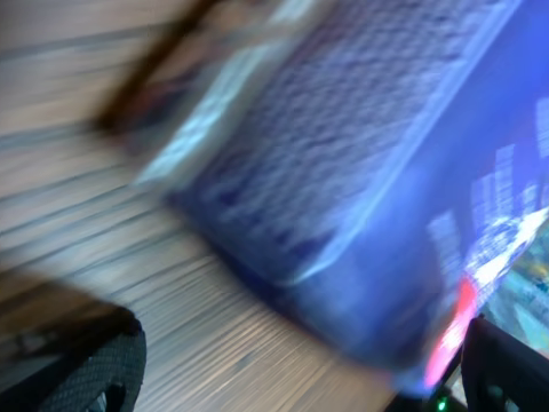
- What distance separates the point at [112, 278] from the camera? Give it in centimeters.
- 8.6 centimeters.
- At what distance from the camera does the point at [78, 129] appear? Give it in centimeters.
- Somewhere near 6.8 centimeters.
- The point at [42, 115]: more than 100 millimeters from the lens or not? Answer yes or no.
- No
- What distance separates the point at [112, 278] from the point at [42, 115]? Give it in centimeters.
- Close to 3.9 centimeters.
